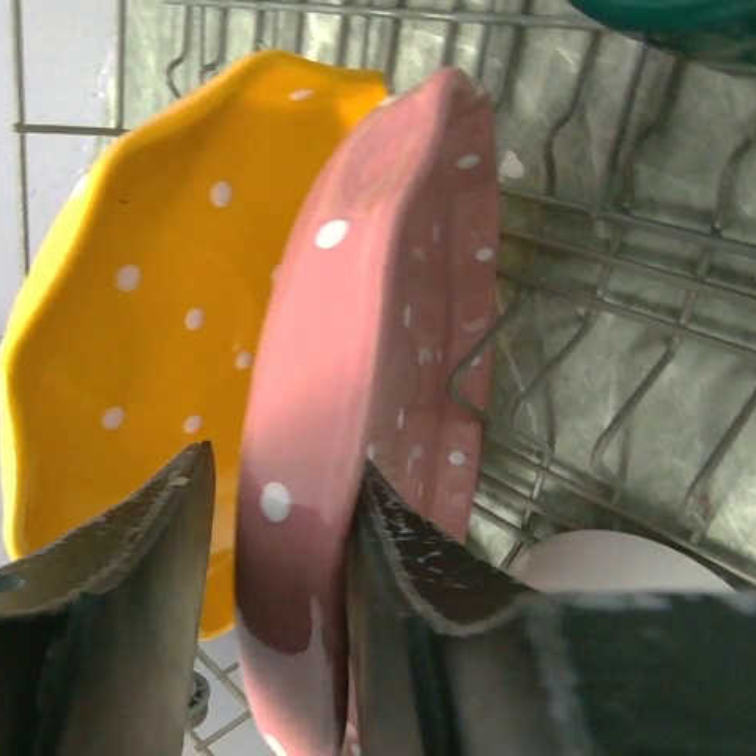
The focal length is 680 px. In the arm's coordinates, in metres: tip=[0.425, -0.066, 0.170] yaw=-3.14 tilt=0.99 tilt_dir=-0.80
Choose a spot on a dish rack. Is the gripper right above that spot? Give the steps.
Dish rack: pixel (731, 413)
Spot straight below the gripper: (589, 364)
Error right in the picture ≈ 0.048 m
Error up in the picture ≈ -0.008 m
Picture right, in the arm's axes = (cos(yaw), sin(yaw)) = (cos(-3.14), sin(-3.14)) = (-1.000, -0.002)
Picture up, in the arm's axes = (-sin(yaw), cos(yaw)) = (0.002, -1.000)
Move = error right · picture right + error up · picture up = 0.048 · (-1.000, -0.002) + (-0.008) · (0.002, -1.000) = (-0.048, 0.008) m
New position = tip + move = (0.425, -0.066) + (-0.048, 0.008) = (0.377, -0.058) m
Length of the move = √((-0.048)² + 0.008²) = 0.049 m
Lined up (within 0.02 m)? 0.049 ≥ 0.02, so no
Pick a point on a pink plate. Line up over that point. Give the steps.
Pink plate: pixel (378, 315)
Spot straight below the gripper: (589, 364)
Error right in the picture ≈ 0.030 m (measured in the arm's xy plane; from this camera angle, the point appears left of the landing spot)
Error up in the picture ≈ 0.036 m
Picture right, in the arm's axes = (cos(yaw), sin(yaw)) = (cos(-3.14), sin(-3.14)) = (-1.000, -0.002)
Picture up, in the arm's axes = (-sin(yaw), cos(yaw)) = (0.002, -1.000)
Move = error right · picture right + error up · picture up = 0.030 · (-1.000, -0.002) + 0.036 · (0.002, -1.000) = (-0.030, -0.036) m
New position = tip + move = (0.425, -0.066) + (-0.030, -0.036) = (0.395, -0.102) m
Length of the move = √((-0.030)² + (-0.036)²) = 0.047 m
Lined up to begin with (within 0.02 m)? 0.047 ≥ 0.02, so no
